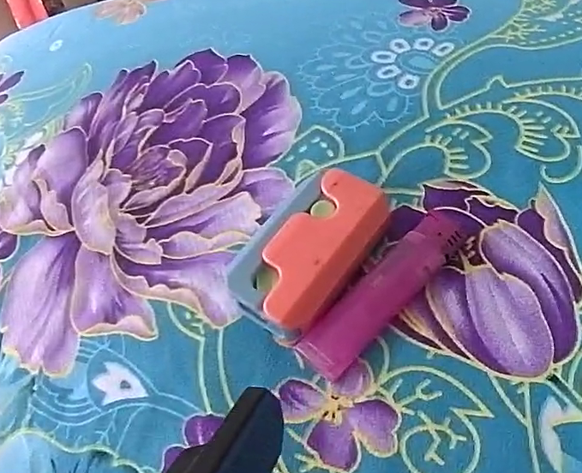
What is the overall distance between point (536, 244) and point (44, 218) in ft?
0.837

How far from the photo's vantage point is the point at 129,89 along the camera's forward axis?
1.089ft

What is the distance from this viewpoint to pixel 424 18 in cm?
29.2

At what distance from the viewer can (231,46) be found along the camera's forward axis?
327 mm

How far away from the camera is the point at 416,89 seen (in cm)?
25.9

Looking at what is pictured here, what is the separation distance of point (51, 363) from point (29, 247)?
0.078m

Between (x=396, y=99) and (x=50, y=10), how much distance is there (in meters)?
1.280

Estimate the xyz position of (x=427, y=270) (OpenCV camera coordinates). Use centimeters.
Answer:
(5.2, 1.3, 19.5)

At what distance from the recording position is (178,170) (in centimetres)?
27.2

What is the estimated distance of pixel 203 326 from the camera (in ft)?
0.696

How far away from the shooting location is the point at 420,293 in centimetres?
19.7

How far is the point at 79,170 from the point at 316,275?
0.179m

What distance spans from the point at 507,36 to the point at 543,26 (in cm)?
2.5

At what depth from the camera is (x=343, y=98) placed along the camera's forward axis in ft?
0.880

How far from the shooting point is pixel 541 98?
0.236 metres

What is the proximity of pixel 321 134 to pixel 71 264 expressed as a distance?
0.142m

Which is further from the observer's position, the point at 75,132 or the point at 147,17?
the point at 147,17

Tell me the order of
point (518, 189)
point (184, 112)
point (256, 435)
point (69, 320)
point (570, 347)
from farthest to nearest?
point (184, 112) > point (69, 320) > point (518, 189) > point (570, 347) > point (256, 435)

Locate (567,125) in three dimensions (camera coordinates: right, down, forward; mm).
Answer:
(130, -56, 225)

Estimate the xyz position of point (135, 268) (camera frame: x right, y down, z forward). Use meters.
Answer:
(-0.074, 0.014, 0.242)

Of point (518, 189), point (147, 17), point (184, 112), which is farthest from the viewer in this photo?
point (147, 17)

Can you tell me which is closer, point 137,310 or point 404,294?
point 404,294

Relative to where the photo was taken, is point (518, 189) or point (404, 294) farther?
point (518, 189)
